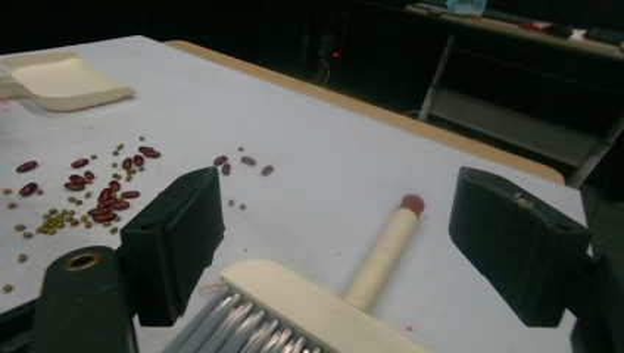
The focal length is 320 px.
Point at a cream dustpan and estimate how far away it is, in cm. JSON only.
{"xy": [50, 77], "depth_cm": 44.2}
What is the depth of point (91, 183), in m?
0.284
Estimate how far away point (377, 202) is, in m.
0.319
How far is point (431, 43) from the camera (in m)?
1.576
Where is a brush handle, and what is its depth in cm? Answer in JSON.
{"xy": [367, 283], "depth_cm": 23.0}
